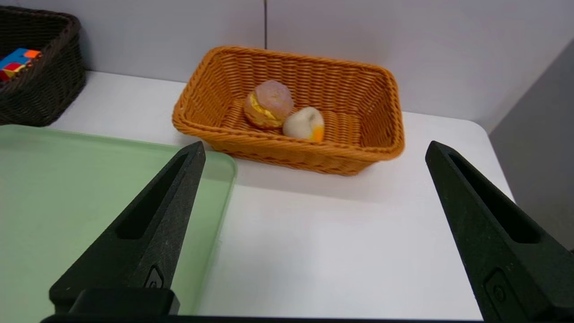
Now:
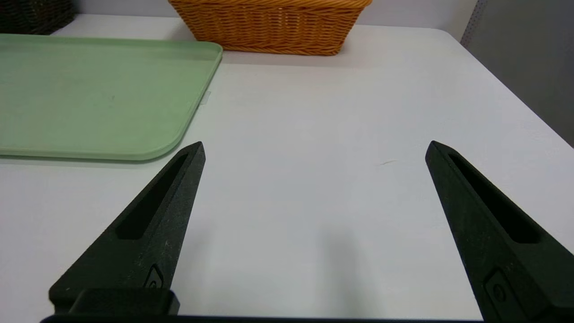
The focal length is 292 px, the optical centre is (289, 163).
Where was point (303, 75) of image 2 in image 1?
[317, 214]
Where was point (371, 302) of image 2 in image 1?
out of view
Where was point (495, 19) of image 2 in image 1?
[539, 117]
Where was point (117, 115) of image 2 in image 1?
hidden
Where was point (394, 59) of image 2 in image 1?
[417, 185]
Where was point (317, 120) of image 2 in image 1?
[324, 302]
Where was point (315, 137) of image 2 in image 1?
out of view
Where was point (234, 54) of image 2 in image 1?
[248, 165]
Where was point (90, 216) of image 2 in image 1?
out of view
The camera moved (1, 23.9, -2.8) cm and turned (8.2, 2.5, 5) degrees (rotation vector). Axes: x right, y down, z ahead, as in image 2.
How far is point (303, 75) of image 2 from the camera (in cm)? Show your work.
Same point in image 1: (317, 214)
Lens distortion: small
Without the rotation = (317, 214) rotated by (-8.2, -2.5, -5) degrees = (311, 256)
Parallax in y = 256 - 75 = 181 px
Pixels from centre = 256 - 163 = 93 px
Depth = (focal length * move down - pixels from centre * move ahead) / parallax = (292 * 23.9 - 93 * (-2.8)) / 181 = (6978.8 - (-260.4)) / 181 = 7239.2 / 181 = 40.0 cm
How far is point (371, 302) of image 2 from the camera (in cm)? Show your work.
Same point in image 1: out of view, so can't triangulate
Estimated depth ≈ 17.6 cm
